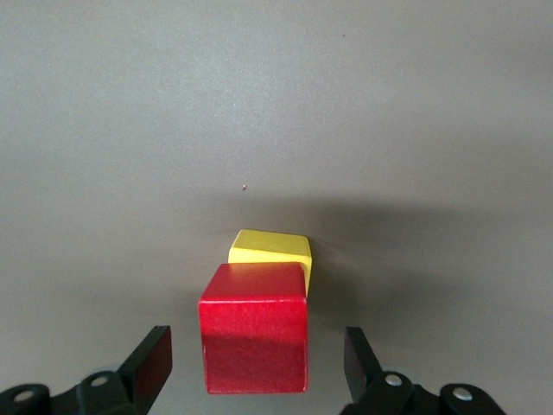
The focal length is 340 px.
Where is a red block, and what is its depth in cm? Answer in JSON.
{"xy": [254, 328], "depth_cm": 15.1}
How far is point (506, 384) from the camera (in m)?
0.264
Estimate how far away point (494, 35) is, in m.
0.216
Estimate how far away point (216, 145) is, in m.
0.231
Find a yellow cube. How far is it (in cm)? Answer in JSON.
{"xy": [272, 251], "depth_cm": 20.4}
